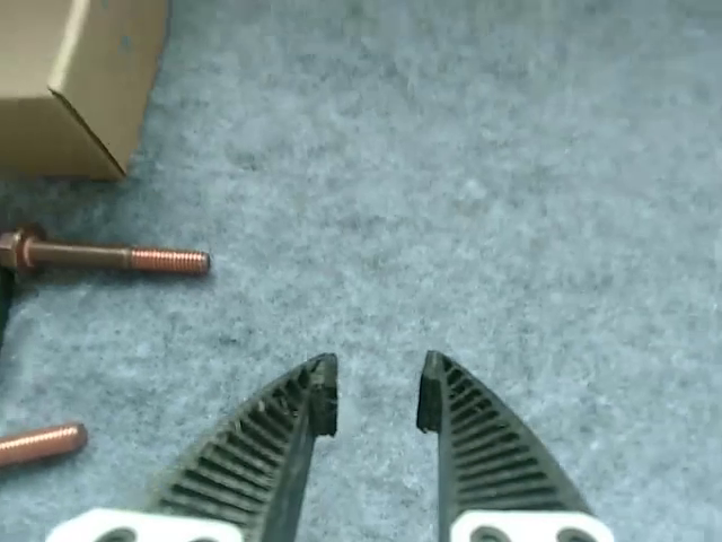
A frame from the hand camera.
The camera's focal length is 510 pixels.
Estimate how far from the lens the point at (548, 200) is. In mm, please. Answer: 212
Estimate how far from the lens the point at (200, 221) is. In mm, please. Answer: 206
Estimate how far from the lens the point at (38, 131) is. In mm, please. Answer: 179
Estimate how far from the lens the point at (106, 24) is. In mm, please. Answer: 186
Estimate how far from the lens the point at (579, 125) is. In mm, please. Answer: 224
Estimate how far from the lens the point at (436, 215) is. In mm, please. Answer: 208
